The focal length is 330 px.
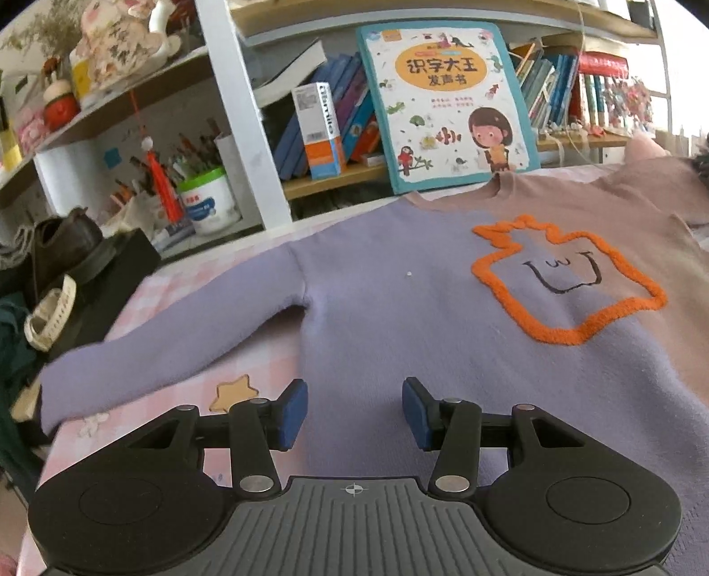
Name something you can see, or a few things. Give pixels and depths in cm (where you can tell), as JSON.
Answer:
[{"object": "pink checked tablecloth", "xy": [274, 357], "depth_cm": 22.6}, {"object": "sweater", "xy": [400, 310], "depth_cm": 23.0}, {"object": "shoe", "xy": [64, 247]}]

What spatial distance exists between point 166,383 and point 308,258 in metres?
0.17

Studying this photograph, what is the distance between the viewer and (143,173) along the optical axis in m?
0.55

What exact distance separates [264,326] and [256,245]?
198mm

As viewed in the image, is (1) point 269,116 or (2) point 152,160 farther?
(1) point 269,116

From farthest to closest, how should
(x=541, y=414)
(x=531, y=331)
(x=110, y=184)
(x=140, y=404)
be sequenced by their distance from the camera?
(x=110, y=184), (x=140, y=404), (x=531, y=331), (x=541, y=414)

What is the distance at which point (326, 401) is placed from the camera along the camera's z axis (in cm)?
17.8

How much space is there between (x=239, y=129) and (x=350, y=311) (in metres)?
0.32

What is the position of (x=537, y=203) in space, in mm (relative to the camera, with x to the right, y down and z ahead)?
(213, -101, 340)

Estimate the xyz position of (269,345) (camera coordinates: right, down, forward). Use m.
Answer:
(-0.063, 0.042, 0.239)

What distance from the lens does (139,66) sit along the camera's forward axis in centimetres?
31.6

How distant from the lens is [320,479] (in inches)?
2.35

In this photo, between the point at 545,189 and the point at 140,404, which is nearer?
the point at 140,404

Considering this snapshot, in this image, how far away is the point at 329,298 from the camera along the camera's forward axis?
0.838 feet

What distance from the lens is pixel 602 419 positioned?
0.12 meters

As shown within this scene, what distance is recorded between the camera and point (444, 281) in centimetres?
24.6

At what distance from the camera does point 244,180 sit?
497 mm

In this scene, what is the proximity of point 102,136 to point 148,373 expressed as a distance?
28.45 inches
